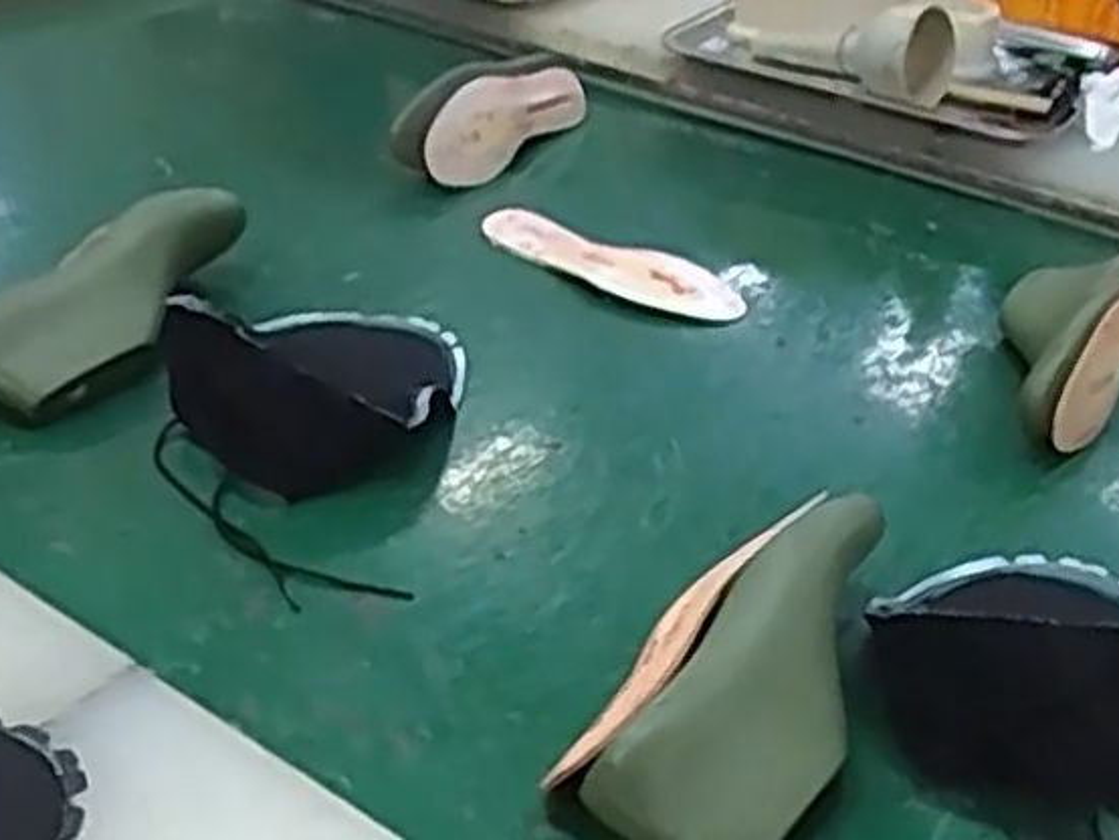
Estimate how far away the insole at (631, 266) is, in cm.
105.6
